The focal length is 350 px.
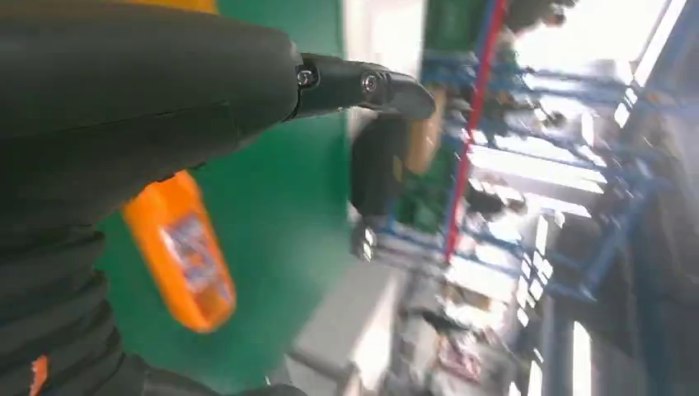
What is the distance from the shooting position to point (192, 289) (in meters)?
0.44

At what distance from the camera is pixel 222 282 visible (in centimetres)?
49.4

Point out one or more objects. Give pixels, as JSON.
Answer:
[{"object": "orange bottle", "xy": [182, 252]}]
